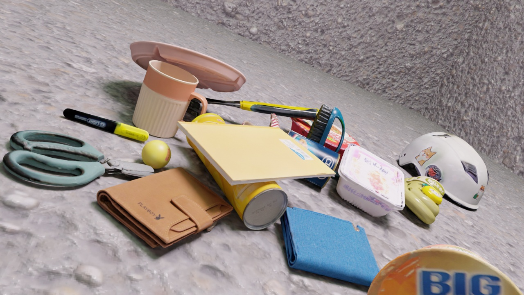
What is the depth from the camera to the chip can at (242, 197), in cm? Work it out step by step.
Opposite edges: (196, 117), (275, 222)
Physical size across the view ≈ 19.8 cm
Size in pixels = √((275 - 196)² + (222 - 117)²) = 131 px
Focal length ≈ 380 px
Depth = focal length × physical size / size in pixels = 380 × 19.8 / 131 = 57.4 cm
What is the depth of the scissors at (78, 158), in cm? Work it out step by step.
Opposite edges: (9, 141), (153, 173)
Physical size across the view ≈ 17.4 cm
Size in pixels = √((153 - 9)² + (173 - 141)²) = 148 px
Depth = focal length × physical size / size in pixels = 380 × 17.4 / 148 = 44.7 cm
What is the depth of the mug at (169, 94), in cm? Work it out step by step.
Opposite edges: (182, 68), (160, 138)
Physical size across the view ≈ 12.3 cm
Size in pixels = √((182 - 160)² + (138 - 68)²) = 73 px
Depth = focal length × physical size / size in pixels = 380 × 12.3 / 73 = 64.0 cm
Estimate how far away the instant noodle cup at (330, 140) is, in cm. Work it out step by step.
Opposite edges: (291, 118), (345, 148)
Physical size across the view ≈ 15.2 cm
Size in pixels = √((345 - 291)² + (148 - 118)²) = 62 px
Depth = focal length × physical size / size in pixels = 380 × 15.2 / 62 = 93.2 cm
